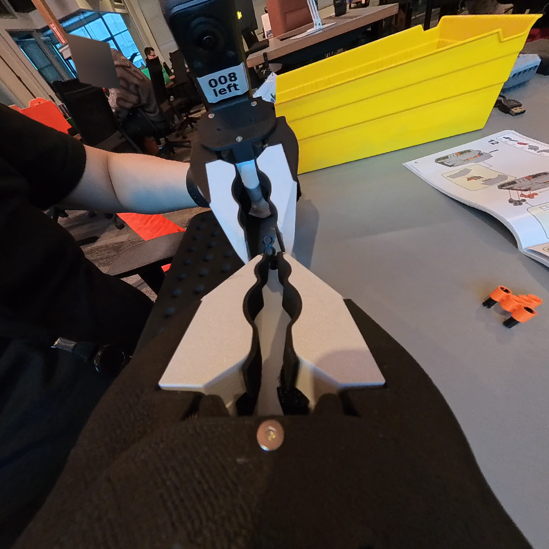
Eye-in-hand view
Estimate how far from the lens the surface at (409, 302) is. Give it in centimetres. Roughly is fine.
18 cm
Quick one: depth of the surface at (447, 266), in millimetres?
187 mm
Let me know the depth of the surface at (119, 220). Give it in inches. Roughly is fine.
86 in
